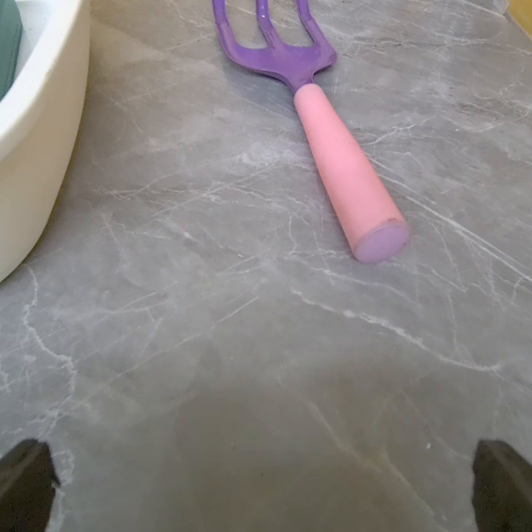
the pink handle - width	23 mm.
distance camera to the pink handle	191 mm.
